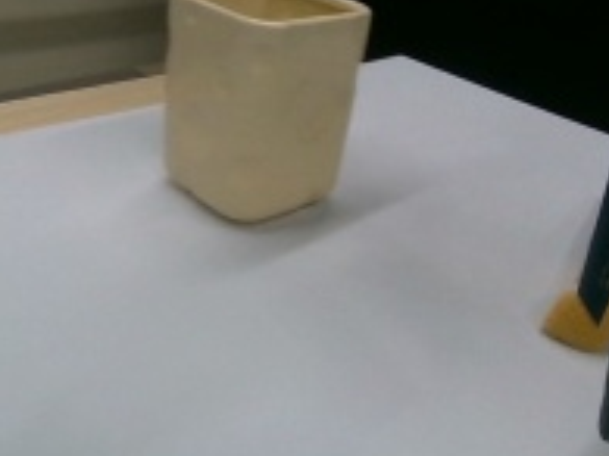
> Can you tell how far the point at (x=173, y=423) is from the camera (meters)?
0.239 m.
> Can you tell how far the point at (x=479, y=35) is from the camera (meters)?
1.000 m.
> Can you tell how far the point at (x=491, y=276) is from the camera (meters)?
0.358 m.
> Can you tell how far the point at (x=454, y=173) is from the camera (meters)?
0.461 m.
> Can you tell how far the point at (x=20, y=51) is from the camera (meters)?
1.525 m.
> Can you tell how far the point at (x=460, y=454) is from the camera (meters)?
0.251 m.
